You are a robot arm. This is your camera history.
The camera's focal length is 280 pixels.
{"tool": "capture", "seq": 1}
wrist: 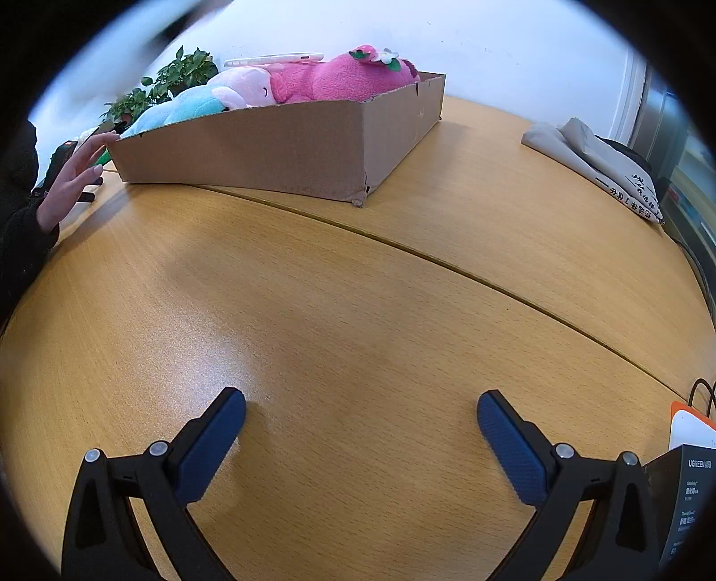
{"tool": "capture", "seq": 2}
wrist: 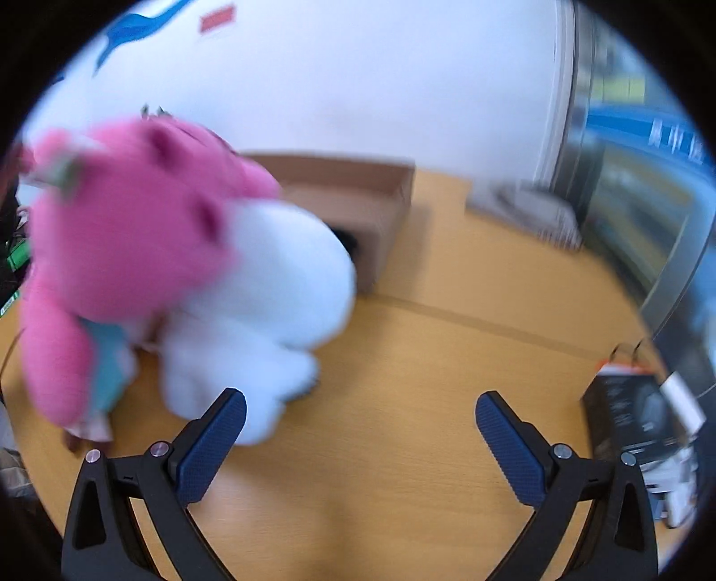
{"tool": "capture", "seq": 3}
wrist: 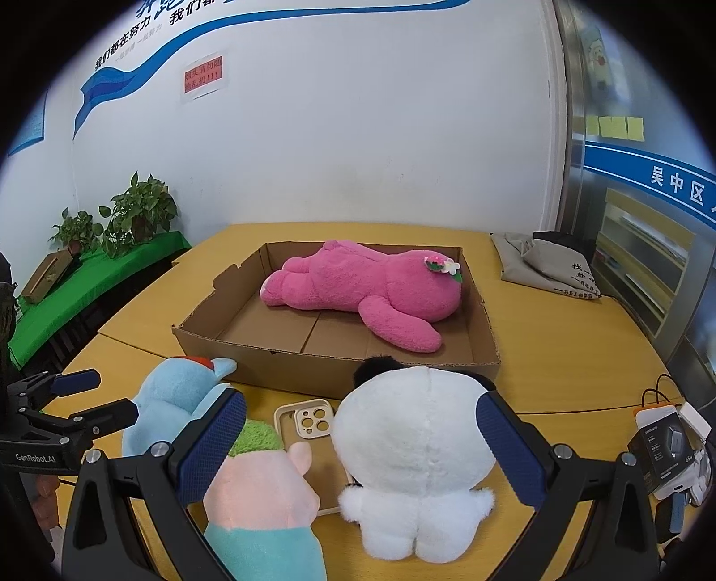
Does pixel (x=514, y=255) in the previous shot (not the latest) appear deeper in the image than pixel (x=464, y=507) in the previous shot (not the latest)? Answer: yes
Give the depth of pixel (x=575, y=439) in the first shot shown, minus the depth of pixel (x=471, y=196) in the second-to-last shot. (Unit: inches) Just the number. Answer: -18.9
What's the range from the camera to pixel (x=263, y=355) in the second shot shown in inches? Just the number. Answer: 6.5
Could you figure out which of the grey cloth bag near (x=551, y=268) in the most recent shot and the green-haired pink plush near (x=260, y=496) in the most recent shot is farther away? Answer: grey cloth bag
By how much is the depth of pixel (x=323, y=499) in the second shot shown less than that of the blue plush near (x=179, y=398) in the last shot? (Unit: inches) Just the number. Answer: 3.8
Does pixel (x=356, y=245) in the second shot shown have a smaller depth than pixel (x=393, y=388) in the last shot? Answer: no
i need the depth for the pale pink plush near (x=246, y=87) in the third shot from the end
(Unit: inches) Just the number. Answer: 8.6
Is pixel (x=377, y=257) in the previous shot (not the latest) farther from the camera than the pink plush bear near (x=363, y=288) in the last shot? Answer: no
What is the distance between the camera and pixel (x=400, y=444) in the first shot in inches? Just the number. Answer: 4.1
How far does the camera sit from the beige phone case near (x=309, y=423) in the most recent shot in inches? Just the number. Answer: 12.6
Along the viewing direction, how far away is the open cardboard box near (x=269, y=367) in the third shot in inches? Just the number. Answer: 12.8
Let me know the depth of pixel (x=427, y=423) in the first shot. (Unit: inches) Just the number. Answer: 4.2
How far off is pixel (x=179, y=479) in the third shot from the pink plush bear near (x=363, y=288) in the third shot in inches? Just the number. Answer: 15.8
